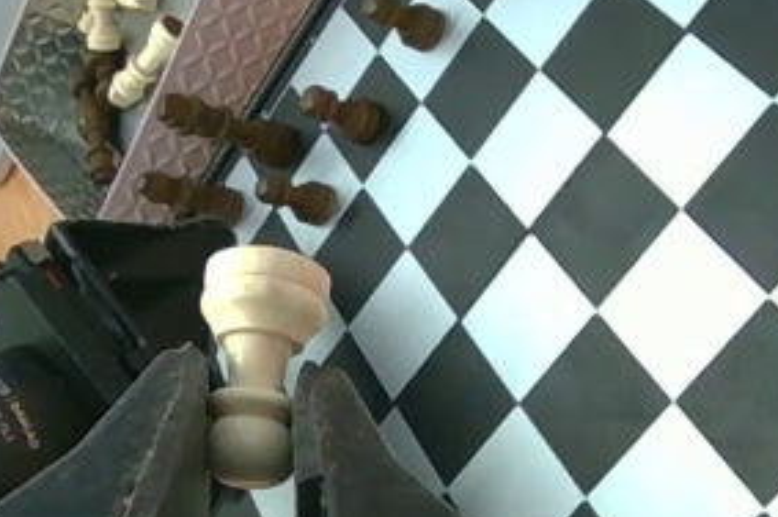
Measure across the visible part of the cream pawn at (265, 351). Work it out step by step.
Real size ≈ 2.9 cm
Opposite edges: (265, 246), (265, 488)
Size in the image = 488 − 246 = 242 px
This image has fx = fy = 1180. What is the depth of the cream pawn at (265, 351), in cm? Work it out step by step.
Depth = focal length × real size / size in the image = 1180 × 2.9 / 242 = 14.1 cm
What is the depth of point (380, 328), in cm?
38.7
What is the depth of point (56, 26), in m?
0.629
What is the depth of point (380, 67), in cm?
41.8
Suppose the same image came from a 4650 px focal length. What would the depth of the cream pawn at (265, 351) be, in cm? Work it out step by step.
Depth = focal length × real size / size in the image = 4650 × 2.9 / 242 = 55.7 cm
